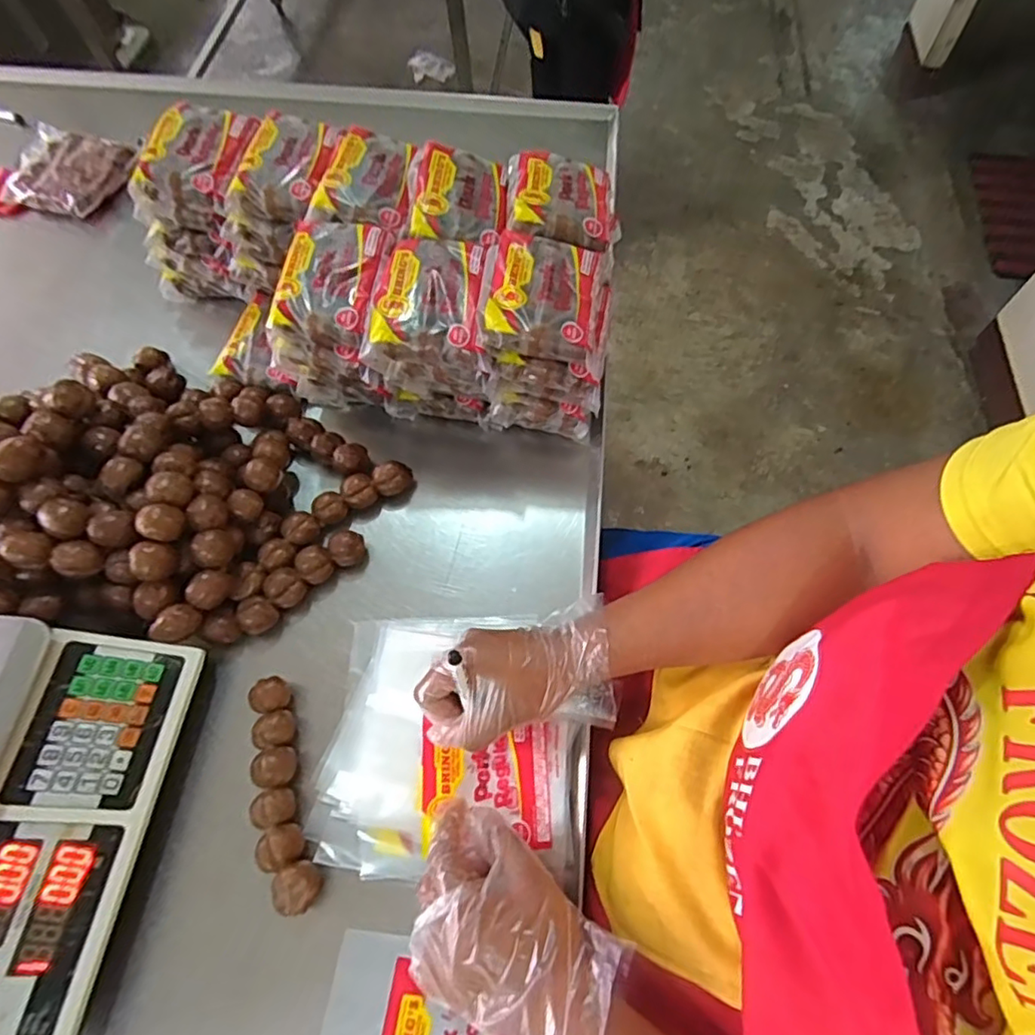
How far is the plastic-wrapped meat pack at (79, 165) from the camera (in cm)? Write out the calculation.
Edges: (19, 159), (124, 185)
True size: about 14.9 cm
Apparent size = sqrt((124 - 19)^2 + (185 - 159)^2) = 108 px
Focal length: about 590 px
Depth = focal length * true size / apparent size = 590 * 14.9 / 108 = 81.4 cm
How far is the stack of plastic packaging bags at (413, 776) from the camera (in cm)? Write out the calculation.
Edges: (318, 765), (574, 765)
True size: about 23.2 cm
Apparent size = 574 - 318 = 256 px
Depth = focal length * true size / apparent size = 590 * 23.2 / 256 = 53.5 cm
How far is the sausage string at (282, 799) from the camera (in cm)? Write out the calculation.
Edges: (259, 679), (299, 915)
True size: about 20.5 cm
Apparent size = sqrt((299 - 259)^2 + (915 - 679)^2) = 239 px
Depth = focal length * true size / apparent size = 590 * 20.5 / 239 = 50.6 cm
